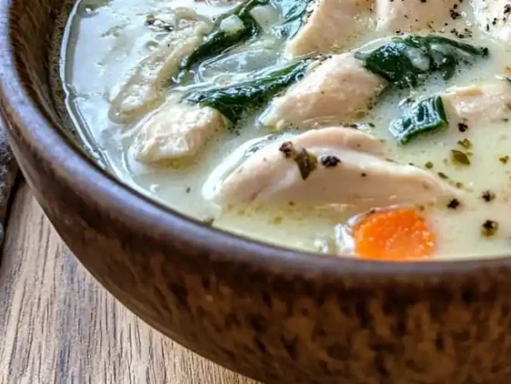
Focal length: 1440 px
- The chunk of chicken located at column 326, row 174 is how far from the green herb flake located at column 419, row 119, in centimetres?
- about 3.1 cm
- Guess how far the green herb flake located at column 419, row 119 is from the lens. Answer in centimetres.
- about 30.9 cm
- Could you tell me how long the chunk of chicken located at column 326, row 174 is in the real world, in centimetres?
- about 4.9 cm
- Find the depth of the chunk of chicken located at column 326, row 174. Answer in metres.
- about 0.287 m
